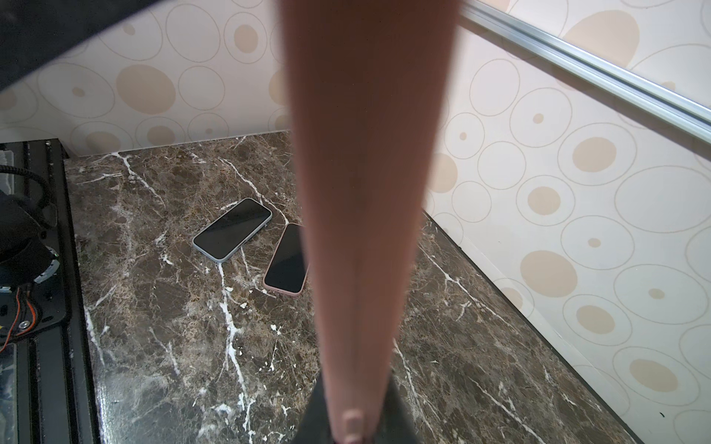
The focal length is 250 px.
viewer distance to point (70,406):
29.9 centimetres.
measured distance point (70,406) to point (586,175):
84.2 centimetres.
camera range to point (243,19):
57.9 centimetres.
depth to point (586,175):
46.3 centimetres.
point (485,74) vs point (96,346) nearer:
Point (96,346).
